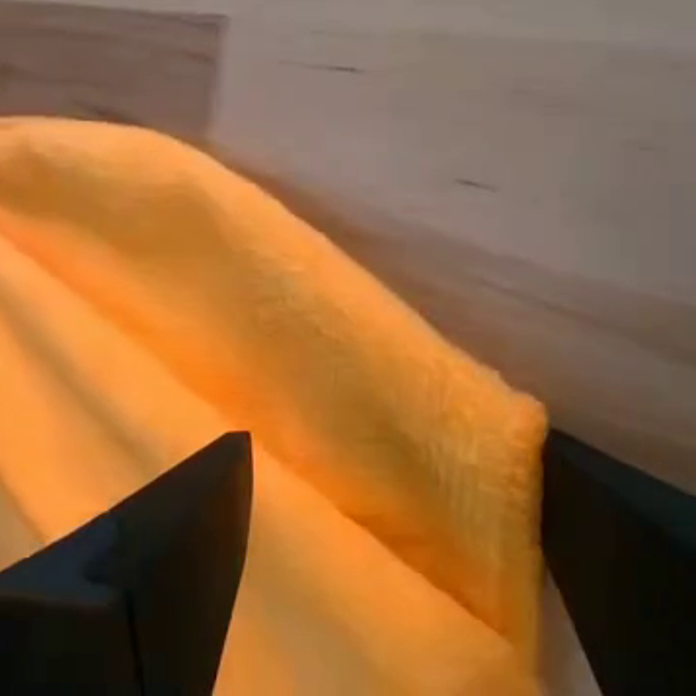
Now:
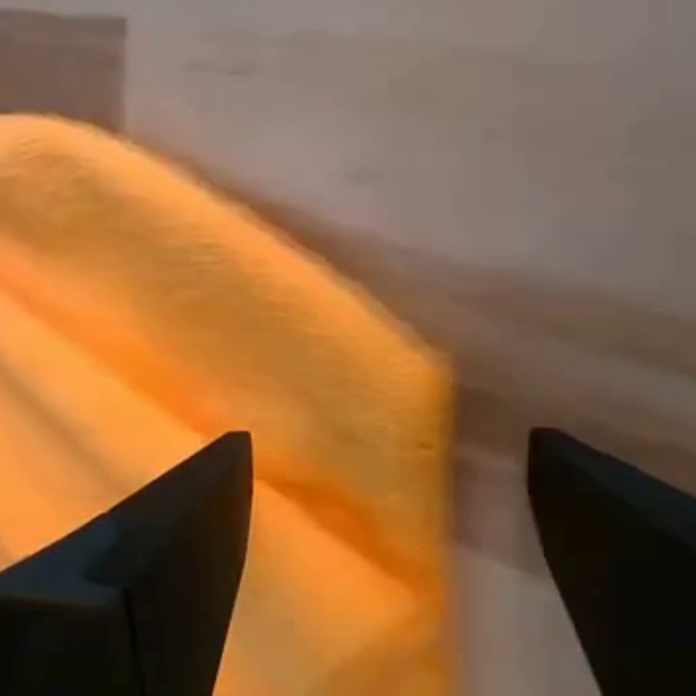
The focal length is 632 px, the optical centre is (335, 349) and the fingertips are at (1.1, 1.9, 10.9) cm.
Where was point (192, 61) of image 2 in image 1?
[289, 62]
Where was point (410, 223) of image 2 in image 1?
[517, 237]
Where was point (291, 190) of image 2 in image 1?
[389, 200]
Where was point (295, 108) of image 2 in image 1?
[397, 115]
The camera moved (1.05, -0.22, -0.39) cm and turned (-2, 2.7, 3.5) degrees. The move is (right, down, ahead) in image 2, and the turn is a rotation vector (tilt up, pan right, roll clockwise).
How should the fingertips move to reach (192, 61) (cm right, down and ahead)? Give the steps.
Same point in image 1: (289, 62)
Lens distortion: small
Without the rotation = (289, 62) rotated by (2, -2.7, -3.5) degrees = (239, 38)
Disparity in x = 239 - 192 = 47 px
Pixels from centre = 239 - 335 = -96 px
Depth = (focal length × move right - pixels from centre × move ahead) / disparity = (632 × 1.05 - (-96) × (-0.39)) / 47 = (663.6 - 37.44) / 47 = 626.16 / 47 = 13.3 cm
Right of the camera = (x - centre x) × depth / focal length = (192 - 335) × 13.3 / 632 = -3.0 cm
Down from the camera = (y - centre y) × depth / focal length = (61 - 349) × 13.3 / 632 = -6.1 cm
Offset = (right, down, depth) - fingertips = (-3.0, -6.1, 13.3) - (1.1, 1.9, 10.9) = (-4.1, -8.0, 2.4) cm
Between the fingers? no
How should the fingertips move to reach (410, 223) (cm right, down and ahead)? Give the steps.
Same point in image 1: (517, 237)
Lens distortion: small
Without the rotation = (517, 237) rotated by (2, -2.7, -3.5) degrees = (479, 206)
Disparity in x = 479 - 410 = 69 px
Pixels from centre = 479 - 335 = 144 px
Depth = (focal length × move right - pixels from centre × move ahead) / disparity = (632 × 1.05 - 144 × (-0.39)) / 69 = (663.6 - (-56.16)) / 69 = 719.76 / 69 = 10.4 cm
Right of the camera = (x - centre x) × depth / focal length = (410 - 335) × 10.4 / 632 = 1.2 cm
Down from the camera = (y - centre y) × depth / focal length = (223 - 349) × 10.4 / 632 = -2.1 cm
Offset = (right, down, depth) - fingertips = (1.2, -2.1, 10.4) - (1.1, 1.9, 10.9) = (0.1, -4.0, -0.5) cm
Between the fingers? no
